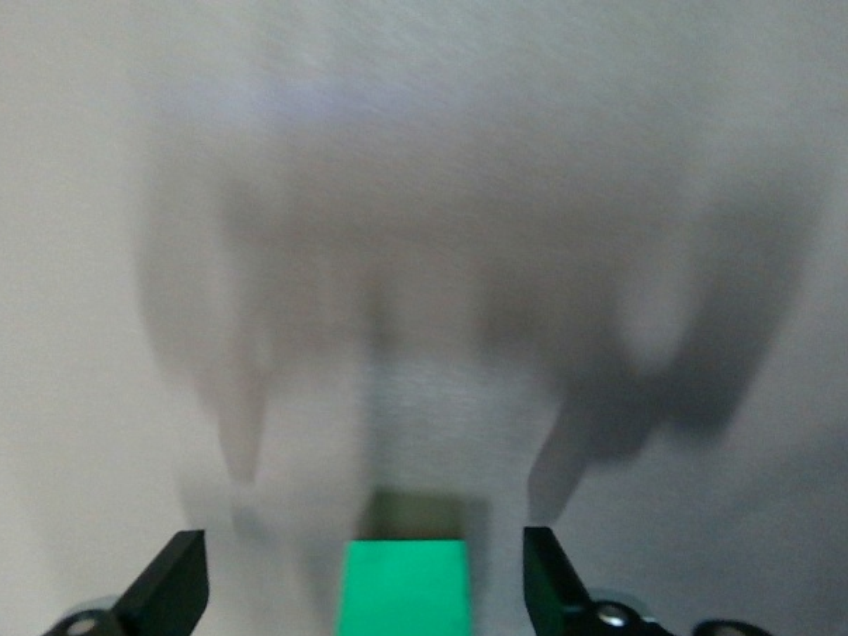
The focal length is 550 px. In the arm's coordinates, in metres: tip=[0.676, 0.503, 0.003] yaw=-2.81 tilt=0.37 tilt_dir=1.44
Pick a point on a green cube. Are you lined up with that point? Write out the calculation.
Green cube: at (401, 604)
Going straight down, the gripper lands at: (365, 538)
Gap right in the image ≈ 0.016 m
Gap up in the image ≈ 0.005 m (as if seen from straight overhead; perspective puts the point's pixel below the landing spot)
Image right, in the arm's axes = (cos(yaw), sin(yaw)) = (cos(-2.81), sin(-2.81)) = (-0.946, -0.326)
Image up, in the arm's axes = (-sin(yaw), cos(yaw)) = (0.326, -0.946)
Move = gap right · image right + gap up · image up = 0.016 · (-0.946, -0.326) + 0.005 · (0.326, -0.946) = (-0.014, -0.010) m
Target = tip + move = (0.676, 0.503) + (-0.014, -0.010) = (0.662, 0.493) m
Distance to move = √((-0.014)² + (-0.010)²) = 0.017 m
Lined up (within 0.02 m)? 0.017 < 0.02, so yes
